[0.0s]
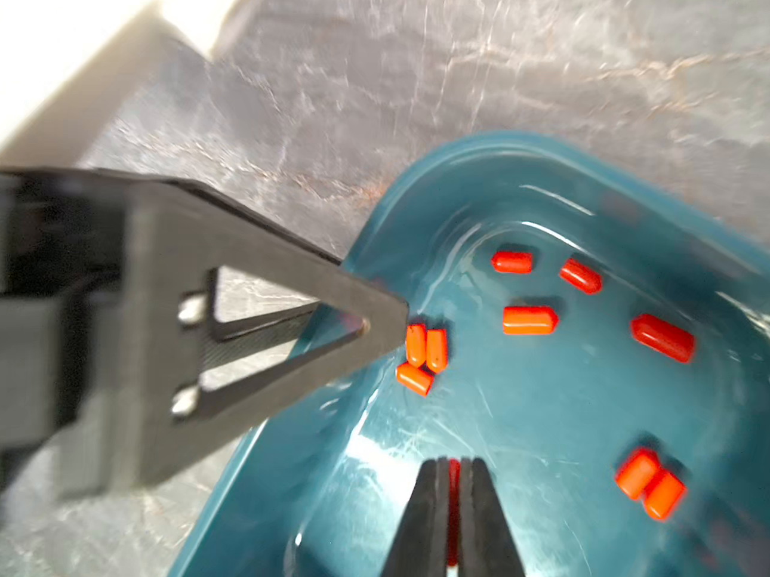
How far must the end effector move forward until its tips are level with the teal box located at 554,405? Roughly 7.2 cm.
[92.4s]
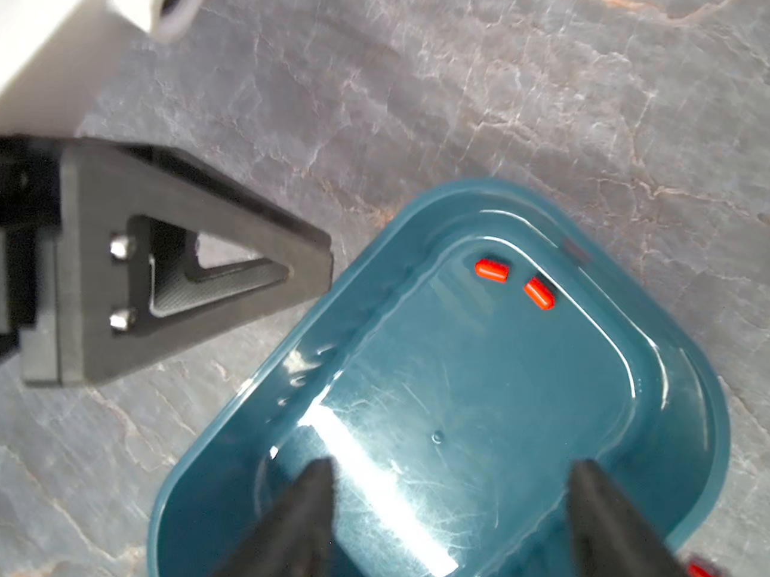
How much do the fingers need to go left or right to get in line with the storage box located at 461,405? Right: 0.7 cm.
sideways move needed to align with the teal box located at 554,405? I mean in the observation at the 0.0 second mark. Right: 4.7 cm.
